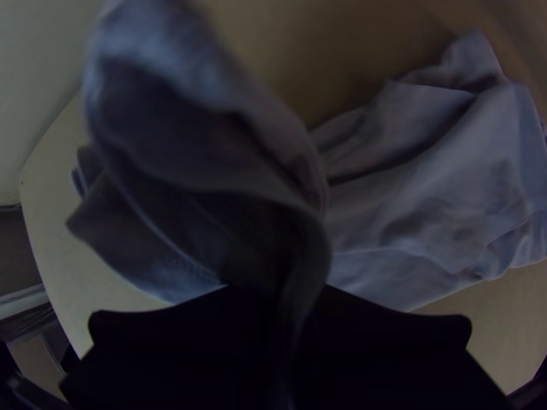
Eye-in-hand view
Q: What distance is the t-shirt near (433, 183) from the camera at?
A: It's roughly 17.7 centimetres from the lens.
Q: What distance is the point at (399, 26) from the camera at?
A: It's roughly 22.2 centimetres from the lens.
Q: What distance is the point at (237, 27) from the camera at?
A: It's roughly 25.9 centimetres from the lens.
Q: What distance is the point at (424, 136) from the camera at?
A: It's roughly 18.0 centimetres from the lens.
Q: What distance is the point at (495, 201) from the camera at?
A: It's roughly 17.7 centimetres from the lens.
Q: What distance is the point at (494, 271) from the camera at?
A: It's roughly 17.9 centimetres from the lens.
